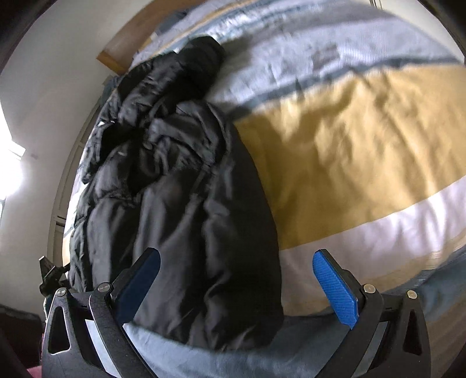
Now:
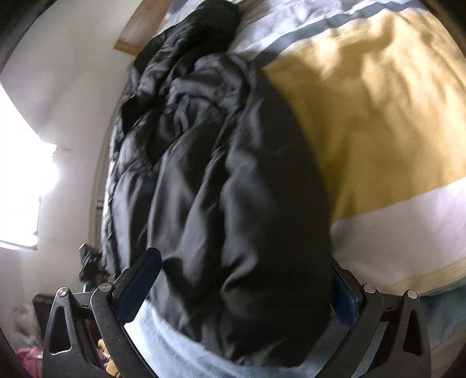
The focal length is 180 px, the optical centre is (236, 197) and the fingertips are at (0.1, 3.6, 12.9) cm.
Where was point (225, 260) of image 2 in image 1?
[207, 274]
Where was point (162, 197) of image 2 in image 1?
[148, 227]
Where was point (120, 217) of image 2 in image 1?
[97, 240]
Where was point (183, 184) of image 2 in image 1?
[166, 218]
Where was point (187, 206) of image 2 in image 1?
[169, 236]
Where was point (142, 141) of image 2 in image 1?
[124, 172]
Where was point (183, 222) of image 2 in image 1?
[167, 248]
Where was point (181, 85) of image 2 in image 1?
[165, 128]
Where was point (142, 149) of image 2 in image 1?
[124, 180]
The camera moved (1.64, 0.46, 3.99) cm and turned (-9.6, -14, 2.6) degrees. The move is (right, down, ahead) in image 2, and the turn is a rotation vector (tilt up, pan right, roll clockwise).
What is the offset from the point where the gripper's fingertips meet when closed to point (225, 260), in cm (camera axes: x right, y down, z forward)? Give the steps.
Match in image 1: (207, 274)
Lens distortion: too large to triangulate
Depth ≈ 9.3 cm
Right of the camera = (x - centre x) × depth / focal length = (225 - 236) × 9.3 / 180 = -0.6 cm
Down from the camera = (y - centre y) × depth / focal length = (260 - 197) × 9.3 / 180 = 3.3 cm
Offset = (right, down, depth) - fingertips = (-0.6, 3.3, 9.3) - (0.1, 3.6, 12.9) = (-0.7, -0.3, -3.6) cm
Would the fingertips close on that exact spot? maybe
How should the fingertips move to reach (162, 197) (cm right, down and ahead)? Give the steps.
Match in image 1: (148, 227)
Lens distortion: too large to triangulate
Depth ≈ 14.2 cm
Right of the camera ≈ -6.2 cm
Down from the camera ≈ 0.0 cm
Offset = (right, down, depth) - fingertips = (-6.2, 0.0, 14.2) - (0.1, 3.6, 12.9) = (-6.3, -3.6, 1.3) cm
Would the fingertips close on that exact spot? no
